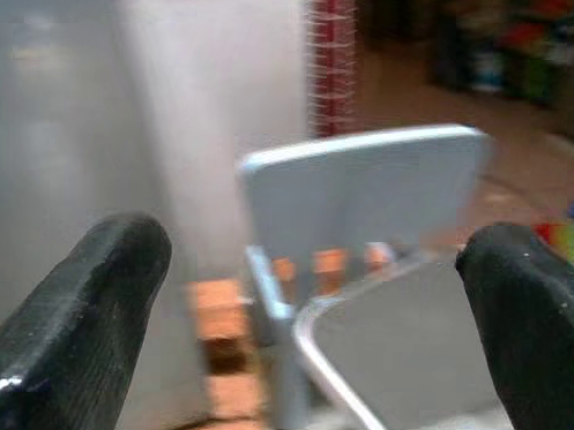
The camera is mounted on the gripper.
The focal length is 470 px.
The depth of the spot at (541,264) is 8.1 centimetres.
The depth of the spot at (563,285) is 7.4 centimetres.
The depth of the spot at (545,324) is 7.3 centimetres.
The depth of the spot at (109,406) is 7.1 centimetres.
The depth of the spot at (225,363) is 90.9 centimetres.
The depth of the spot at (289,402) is 95.5 centimetres.
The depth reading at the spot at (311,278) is 79.3 centimetres.
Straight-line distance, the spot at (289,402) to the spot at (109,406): 95.6 centimetres.
